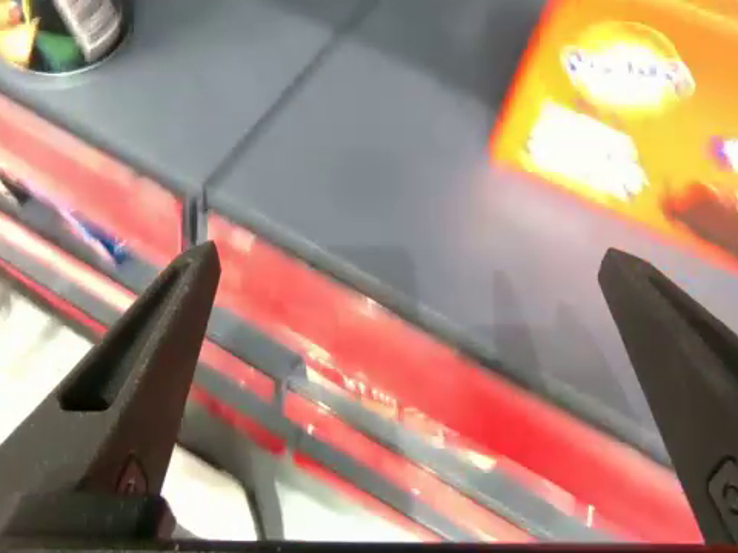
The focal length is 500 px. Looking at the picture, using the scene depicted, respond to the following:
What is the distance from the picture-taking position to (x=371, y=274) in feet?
0.75

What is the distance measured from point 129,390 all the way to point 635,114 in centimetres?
20.1

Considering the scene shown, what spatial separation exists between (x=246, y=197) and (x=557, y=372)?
162 mm

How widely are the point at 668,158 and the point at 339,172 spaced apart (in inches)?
5.76

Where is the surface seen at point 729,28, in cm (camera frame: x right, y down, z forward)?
(11.5, -8.0, 15.7)

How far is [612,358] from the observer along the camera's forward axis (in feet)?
0.72

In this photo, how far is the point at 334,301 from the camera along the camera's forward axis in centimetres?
22.8

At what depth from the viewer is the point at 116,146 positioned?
250mm

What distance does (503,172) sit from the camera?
258mm

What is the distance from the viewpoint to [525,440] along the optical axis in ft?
0.73

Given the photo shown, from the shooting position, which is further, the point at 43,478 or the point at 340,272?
the point at 340,272

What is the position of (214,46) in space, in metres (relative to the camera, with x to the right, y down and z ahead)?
(-0.087, -0.130, 0.284)

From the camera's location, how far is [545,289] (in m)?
0.23

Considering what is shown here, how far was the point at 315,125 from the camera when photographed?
263mm

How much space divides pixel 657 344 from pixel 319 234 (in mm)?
163

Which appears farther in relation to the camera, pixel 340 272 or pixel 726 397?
pixel 340 272

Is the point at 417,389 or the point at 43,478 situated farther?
the point at 417,389

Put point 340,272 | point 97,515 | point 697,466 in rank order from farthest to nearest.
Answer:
point 340,272, point 697,466, point 97,515

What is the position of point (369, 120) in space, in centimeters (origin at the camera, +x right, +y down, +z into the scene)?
(0.1, -8.3, 26.7)

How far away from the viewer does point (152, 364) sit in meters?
0.09

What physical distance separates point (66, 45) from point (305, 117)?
0.12 m

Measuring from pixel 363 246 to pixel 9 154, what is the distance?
0.20 m

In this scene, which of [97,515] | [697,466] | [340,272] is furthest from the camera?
[340,272]
